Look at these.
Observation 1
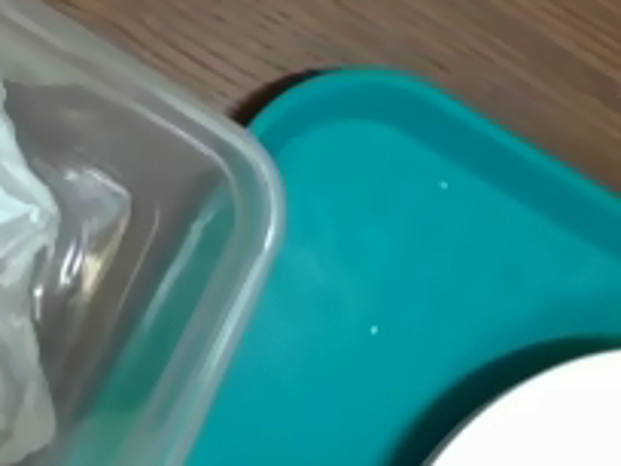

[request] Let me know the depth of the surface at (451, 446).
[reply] 32.8 cm.
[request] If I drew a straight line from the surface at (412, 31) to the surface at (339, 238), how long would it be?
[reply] 7.3 cm.
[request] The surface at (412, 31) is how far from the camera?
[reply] 33.7 cm.
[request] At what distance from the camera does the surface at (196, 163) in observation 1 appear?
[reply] 30.4 cm.
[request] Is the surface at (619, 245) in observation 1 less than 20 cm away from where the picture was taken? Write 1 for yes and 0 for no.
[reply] 0
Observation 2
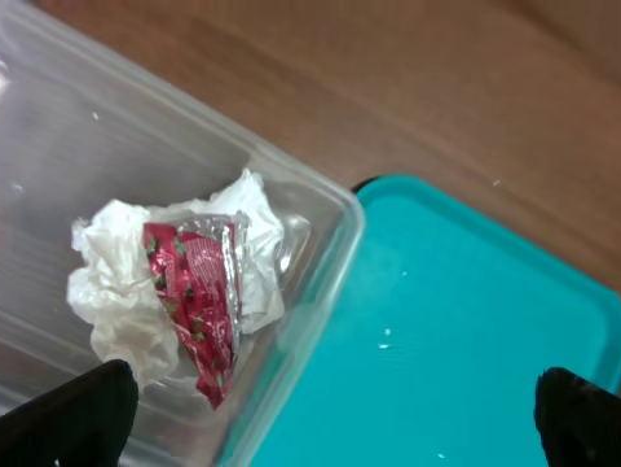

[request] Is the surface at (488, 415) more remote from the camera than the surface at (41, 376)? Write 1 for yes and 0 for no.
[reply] 1
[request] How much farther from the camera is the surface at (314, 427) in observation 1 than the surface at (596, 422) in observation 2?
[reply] 25.3 cm.
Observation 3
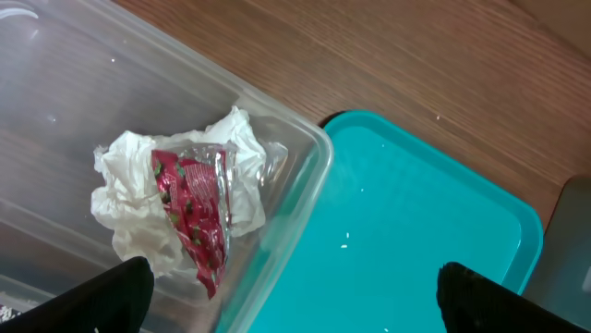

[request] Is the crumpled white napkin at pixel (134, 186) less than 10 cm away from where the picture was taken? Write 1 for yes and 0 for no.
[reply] 0
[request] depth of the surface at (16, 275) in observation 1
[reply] 25.7 cm.
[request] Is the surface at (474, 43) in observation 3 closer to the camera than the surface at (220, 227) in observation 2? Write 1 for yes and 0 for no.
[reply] 0
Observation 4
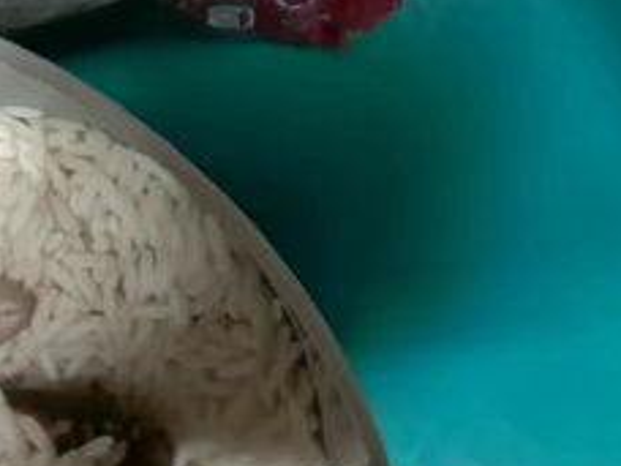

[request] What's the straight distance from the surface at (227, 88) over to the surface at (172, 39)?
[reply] 1.0 cm.
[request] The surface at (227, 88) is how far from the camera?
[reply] 12.0 cm.
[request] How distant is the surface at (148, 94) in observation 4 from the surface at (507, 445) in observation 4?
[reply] 7.1 cm.
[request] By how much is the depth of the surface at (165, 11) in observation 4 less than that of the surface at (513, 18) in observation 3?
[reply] 23.6 cm.
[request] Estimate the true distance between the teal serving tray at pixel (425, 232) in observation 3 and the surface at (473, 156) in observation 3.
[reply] 10.7 cm.
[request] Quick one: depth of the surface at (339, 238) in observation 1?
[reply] 32.5 cm.
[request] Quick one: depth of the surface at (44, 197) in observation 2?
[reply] 31.8 cm.
